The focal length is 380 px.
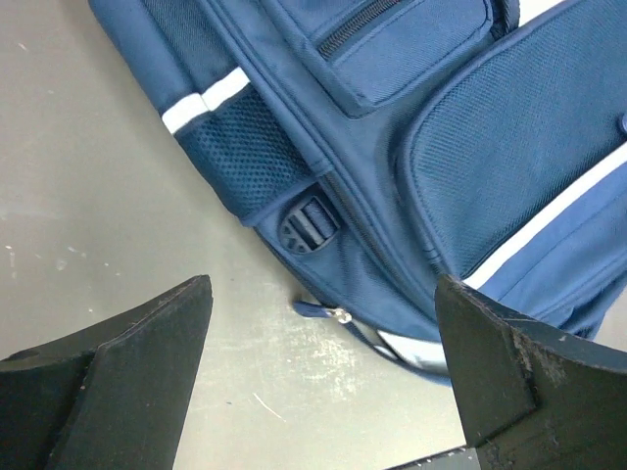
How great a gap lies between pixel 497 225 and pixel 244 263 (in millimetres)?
163

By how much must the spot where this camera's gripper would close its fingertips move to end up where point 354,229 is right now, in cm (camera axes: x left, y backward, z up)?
(-1.9, -6.3, 2.2)

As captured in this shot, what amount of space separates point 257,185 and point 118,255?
0.341ft

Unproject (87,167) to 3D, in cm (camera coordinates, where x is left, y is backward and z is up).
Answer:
(14.0, -23.0, 4.1)

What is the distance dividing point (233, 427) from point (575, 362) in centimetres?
24.4

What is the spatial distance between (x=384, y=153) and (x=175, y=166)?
5.35 inches

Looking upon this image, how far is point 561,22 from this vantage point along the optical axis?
0.753 feet

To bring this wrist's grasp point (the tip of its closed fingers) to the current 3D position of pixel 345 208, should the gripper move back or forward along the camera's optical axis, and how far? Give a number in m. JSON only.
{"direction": "forward", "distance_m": 0.058}

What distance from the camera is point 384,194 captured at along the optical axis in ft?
0.673

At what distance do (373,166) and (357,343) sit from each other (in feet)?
0.493

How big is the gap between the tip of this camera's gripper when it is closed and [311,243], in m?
0.069

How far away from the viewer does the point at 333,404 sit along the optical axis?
28.6 cm

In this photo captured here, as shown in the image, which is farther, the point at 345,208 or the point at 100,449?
the point at 345,208

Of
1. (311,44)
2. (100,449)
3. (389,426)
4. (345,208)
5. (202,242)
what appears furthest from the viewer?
(389,426)

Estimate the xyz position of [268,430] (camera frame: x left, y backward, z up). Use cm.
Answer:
(3.5, -26.8, -13.7)

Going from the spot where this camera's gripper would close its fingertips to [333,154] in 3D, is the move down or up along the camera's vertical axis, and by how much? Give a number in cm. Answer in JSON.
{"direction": "up", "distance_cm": 6.1}

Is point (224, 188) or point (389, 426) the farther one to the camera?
point (389, 426)

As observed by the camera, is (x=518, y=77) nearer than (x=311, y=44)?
No

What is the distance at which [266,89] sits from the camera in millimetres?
188

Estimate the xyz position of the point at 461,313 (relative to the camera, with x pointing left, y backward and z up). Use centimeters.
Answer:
(-4.4, -11.8, -2.4)

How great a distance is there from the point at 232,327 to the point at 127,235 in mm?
90

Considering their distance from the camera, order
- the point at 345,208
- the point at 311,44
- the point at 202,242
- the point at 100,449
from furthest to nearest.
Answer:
the point at 202,242 > the point at 345,208 > the point at 311,44 > the point at 100,449

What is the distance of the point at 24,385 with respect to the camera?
5.7cm

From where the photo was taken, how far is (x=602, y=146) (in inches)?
9.87

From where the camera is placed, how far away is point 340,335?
0.949 ft

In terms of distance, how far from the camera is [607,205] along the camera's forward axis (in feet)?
0.863

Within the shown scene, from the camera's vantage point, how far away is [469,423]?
0.113 meters
